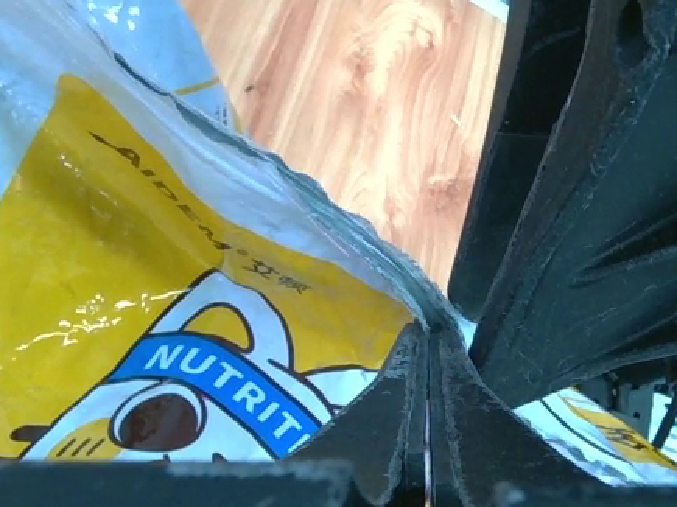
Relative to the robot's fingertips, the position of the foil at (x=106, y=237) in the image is higher.
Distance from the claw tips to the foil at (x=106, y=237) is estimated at 8.0 cm.
